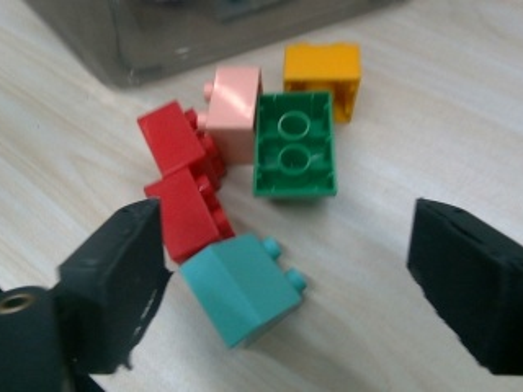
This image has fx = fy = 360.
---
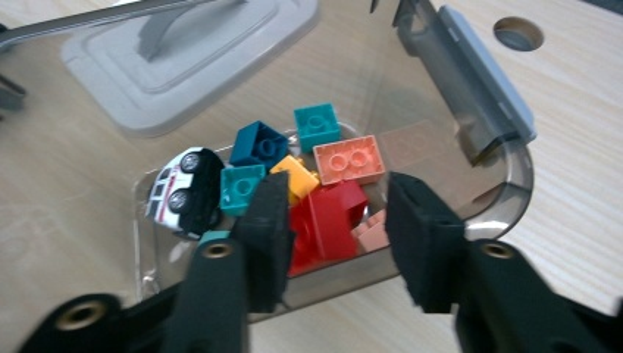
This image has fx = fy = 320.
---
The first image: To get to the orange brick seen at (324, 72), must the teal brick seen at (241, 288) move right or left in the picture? right
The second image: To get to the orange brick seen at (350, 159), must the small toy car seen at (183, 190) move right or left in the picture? right
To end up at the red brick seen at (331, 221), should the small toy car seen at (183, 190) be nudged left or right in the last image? right
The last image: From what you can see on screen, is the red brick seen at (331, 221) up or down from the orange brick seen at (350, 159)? down
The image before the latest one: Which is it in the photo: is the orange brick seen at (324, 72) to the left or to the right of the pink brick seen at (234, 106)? right
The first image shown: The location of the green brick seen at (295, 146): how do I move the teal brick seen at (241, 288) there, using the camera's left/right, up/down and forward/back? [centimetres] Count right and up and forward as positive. [+2.1, +5.0, +3.1]
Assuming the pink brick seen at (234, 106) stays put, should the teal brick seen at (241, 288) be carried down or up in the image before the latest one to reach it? up
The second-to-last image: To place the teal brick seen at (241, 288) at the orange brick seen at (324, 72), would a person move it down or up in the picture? up
